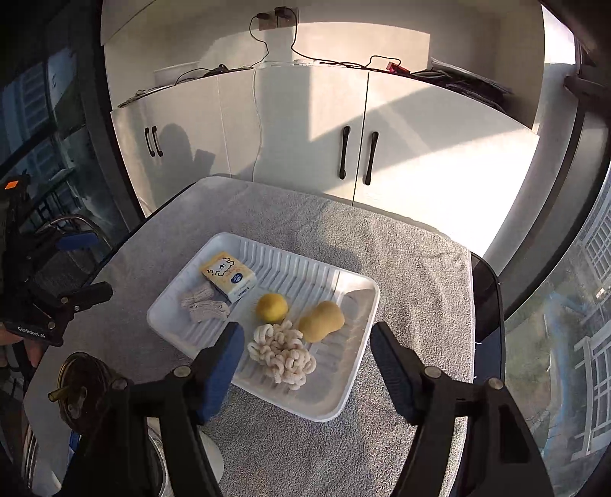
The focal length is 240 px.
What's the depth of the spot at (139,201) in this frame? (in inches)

40.5 inches

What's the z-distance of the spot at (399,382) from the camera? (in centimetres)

7.6 centimetres

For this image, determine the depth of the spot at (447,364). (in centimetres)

25.3 centimetres

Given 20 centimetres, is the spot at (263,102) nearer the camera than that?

no

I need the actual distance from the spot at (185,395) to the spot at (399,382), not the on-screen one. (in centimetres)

7.8 centimetres

